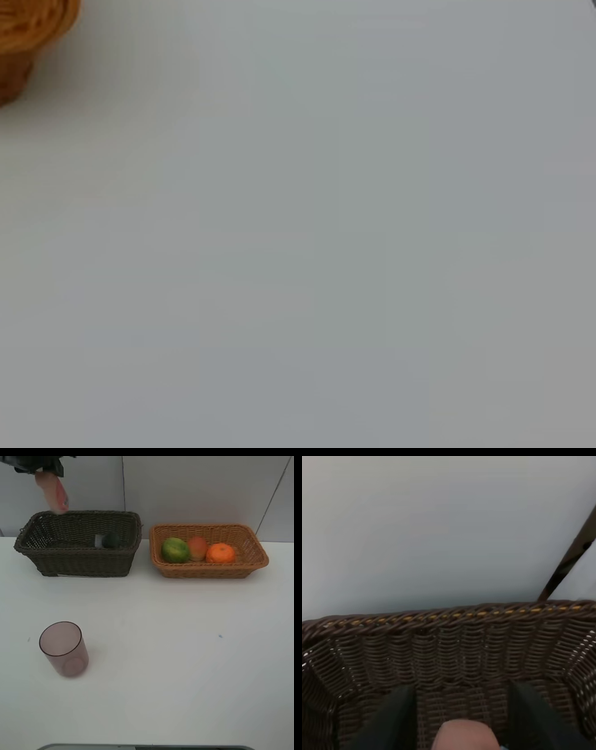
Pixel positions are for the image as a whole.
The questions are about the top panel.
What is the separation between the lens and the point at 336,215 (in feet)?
1.698

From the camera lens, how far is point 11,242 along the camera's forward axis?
0.477 metres

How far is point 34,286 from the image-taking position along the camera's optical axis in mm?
463

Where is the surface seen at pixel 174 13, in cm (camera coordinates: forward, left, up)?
(60.3, 6.9, 11.8)

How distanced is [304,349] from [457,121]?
175 millimetres

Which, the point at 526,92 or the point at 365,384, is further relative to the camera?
the point at 526,92

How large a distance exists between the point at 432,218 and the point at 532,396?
10.2 cm

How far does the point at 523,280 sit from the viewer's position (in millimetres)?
508

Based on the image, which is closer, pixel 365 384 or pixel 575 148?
pixel 365 384

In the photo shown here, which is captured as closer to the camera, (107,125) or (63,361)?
(63,361)

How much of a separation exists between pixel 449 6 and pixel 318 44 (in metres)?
0.090

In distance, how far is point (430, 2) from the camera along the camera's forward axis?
642 mm

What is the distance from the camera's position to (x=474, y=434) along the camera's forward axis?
44.8 centimetres

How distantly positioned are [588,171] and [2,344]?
0.303 metres

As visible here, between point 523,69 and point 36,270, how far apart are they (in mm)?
297

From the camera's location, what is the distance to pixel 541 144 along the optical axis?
57.1cm

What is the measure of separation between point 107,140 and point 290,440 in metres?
0.182

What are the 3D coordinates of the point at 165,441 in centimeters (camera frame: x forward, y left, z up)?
(42.4, 5.2, -8.5)

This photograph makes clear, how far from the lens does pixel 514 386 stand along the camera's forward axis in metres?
0.467

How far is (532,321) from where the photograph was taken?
0.492m

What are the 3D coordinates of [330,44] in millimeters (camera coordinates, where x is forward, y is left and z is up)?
(604, -18, 100)
